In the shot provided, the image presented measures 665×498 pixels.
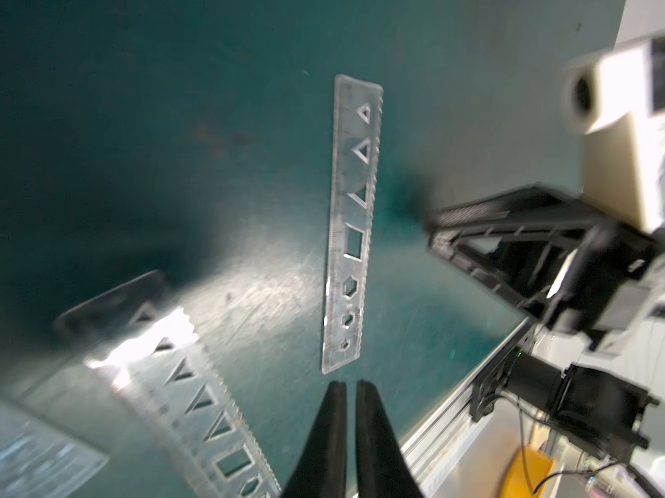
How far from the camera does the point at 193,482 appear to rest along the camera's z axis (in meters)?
0.141

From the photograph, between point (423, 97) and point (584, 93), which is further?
point (423, 97)

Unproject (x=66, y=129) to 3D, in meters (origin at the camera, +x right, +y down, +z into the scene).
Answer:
(-0.077, -0.033, 0.087)

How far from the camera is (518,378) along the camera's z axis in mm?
382

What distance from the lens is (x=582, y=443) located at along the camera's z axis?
0.316 m

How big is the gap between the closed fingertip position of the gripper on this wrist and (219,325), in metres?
0.067

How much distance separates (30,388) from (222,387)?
0.063 meters

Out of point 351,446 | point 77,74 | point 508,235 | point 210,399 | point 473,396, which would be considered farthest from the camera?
point 473,396

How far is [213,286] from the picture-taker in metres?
0.123

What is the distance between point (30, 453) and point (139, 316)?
0.050 metres

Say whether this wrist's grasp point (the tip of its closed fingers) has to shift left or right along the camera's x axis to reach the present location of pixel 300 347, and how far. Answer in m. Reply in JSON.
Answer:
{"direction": "left", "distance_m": 0.025}

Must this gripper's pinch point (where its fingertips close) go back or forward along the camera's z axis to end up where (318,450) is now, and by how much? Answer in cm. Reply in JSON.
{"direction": "back", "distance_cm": 2.9}

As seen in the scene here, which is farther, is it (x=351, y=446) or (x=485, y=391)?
(x=485, y=391)

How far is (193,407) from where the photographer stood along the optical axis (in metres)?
0.131

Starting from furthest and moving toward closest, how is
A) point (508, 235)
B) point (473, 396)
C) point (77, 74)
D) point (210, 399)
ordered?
point (473, 396), point (508, 235), point (210, 399), point (77, 74)

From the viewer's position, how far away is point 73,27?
82mm

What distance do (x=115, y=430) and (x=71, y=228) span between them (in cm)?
7.4

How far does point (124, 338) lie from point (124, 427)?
0.116 feet

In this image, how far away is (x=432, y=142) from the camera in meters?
0.186

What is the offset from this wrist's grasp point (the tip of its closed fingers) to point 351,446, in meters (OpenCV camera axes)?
(0.007, 0.089, 0.114)

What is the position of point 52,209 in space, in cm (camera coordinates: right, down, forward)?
(-8.3, -1.1, 8.9)

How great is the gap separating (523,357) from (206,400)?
437mm

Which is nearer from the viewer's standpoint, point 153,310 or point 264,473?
point 153,310

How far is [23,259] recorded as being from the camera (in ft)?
0.291

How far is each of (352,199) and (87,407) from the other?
0.444 ft

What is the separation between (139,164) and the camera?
98 mm

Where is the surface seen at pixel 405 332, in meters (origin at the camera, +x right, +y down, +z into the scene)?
(0.060, 0.063, 0.223)
